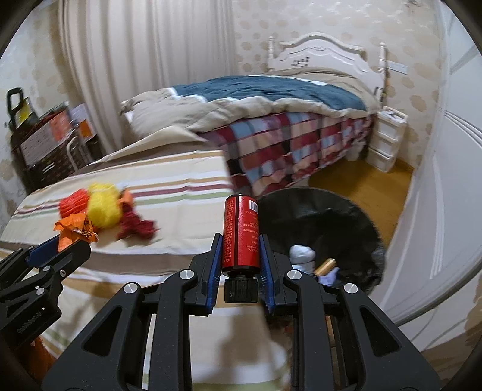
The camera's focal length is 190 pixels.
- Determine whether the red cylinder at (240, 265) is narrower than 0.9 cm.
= No
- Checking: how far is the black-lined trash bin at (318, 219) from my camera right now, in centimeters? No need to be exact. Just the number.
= 37
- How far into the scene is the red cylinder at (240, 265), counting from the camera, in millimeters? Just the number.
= 97
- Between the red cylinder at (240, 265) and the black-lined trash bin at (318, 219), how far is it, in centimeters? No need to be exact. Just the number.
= 32
